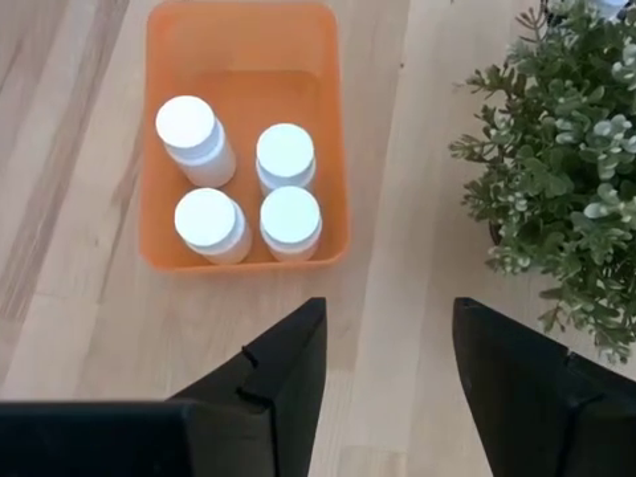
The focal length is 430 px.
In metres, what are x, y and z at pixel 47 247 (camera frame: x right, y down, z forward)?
(-0.196, 0.006, 0.324)

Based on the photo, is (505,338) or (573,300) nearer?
(505,338)

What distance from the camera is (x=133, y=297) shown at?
31.7 centimetres

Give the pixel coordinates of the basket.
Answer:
(319, 147)

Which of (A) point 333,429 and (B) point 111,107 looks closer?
(A) point 333,429

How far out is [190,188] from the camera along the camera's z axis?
1.087 feet

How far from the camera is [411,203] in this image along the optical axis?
1.108 ft

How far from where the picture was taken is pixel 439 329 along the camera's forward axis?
31.8cm

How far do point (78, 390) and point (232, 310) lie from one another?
0.115 meters

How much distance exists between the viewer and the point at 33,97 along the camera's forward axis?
13.70 inches

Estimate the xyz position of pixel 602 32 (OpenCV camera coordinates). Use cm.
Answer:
(12.5, -9.1, 18.0)

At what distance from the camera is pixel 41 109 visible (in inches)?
13.62

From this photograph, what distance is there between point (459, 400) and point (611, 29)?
24.8 centimetres

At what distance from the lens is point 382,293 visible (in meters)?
0.322

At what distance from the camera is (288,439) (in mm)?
67

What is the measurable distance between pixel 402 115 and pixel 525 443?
0.318m

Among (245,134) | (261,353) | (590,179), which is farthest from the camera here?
(245,134)

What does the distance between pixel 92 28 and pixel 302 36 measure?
0.177 metres
